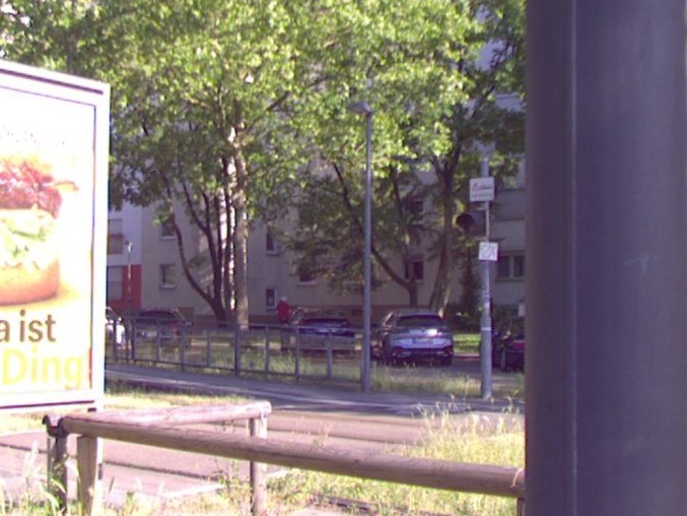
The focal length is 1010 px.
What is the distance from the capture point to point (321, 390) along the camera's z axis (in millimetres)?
16711

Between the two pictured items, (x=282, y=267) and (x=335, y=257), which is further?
(x=282, y=267)

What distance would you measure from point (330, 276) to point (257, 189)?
37.2 feet

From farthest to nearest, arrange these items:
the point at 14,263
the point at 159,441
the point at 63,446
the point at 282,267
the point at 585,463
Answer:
the point at 282,267, the point at 159,441, the point at 63,446, the point at 585,463, the point at 14,263

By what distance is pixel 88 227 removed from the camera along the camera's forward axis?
6.09 m

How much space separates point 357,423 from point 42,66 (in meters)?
7.80

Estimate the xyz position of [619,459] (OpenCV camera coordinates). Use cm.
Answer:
(227, 163, 867)

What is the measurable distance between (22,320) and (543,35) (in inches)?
167

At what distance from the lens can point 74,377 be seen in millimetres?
5958

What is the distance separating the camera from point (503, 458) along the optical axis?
8840 millimetres

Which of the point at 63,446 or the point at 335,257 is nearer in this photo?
the point at 63,446

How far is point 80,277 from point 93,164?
27.0 inches

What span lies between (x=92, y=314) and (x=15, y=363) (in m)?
0.58

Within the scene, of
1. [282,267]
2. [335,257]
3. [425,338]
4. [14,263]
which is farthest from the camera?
[282,267]

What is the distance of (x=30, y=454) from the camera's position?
936 centimetres

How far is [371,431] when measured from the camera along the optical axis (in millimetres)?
11873

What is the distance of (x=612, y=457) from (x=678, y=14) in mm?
7912

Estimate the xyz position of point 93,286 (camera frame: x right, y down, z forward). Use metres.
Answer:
(-1.53, 0.17, 6.04)

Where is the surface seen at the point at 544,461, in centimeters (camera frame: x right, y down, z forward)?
(169, 169, 881)

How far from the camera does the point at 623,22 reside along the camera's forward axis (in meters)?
2.01

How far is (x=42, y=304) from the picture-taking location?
5793 mm

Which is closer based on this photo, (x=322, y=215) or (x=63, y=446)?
(x=63, y=446)

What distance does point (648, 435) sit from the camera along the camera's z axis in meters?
11.0
